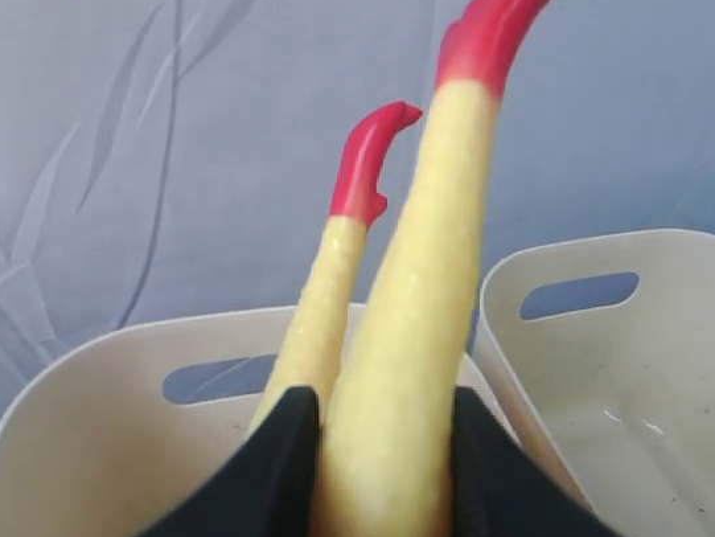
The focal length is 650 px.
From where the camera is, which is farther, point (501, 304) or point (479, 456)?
point (501, 304)

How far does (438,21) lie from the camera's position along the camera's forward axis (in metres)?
0.36

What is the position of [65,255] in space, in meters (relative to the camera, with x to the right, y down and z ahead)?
(-0.175, -0.008, 0.399)

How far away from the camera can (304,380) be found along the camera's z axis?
141 millimetres

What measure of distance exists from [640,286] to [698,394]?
79mm

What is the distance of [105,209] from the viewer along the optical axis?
15.07 inches

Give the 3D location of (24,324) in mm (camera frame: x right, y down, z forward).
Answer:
(-214, 36, 430)

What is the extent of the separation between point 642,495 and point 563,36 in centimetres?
28.1

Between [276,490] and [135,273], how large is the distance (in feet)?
1.20

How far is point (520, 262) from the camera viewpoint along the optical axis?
33.0 centimetres

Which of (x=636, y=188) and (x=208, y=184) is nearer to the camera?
(x=208, y=184)

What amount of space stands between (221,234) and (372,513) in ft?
1.14

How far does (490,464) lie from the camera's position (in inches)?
3.46

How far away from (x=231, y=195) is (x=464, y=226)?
0.31m

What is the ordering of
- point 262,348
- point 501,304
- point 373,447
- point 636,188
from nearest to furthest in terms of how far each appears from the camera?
point 373,447 < point 262,348 < point 501,304 < point 636,188

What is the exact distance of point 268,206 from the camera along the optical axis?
41.6 cm

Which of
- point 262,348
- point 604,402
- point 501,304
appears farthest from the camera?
point 604,402

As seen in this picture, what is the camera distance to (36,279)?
16.02 inches

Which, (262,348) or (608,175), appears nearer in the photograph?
(262,348)

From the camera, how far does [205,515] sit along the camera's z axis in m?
0.08

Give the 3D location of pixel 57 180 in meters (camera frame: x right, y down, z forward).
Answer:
(-0.164, -0.048, 0.362)

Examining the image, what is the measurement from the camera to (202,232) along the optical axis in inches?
16.32

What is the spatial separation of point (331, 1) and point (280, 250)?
6.76 inches
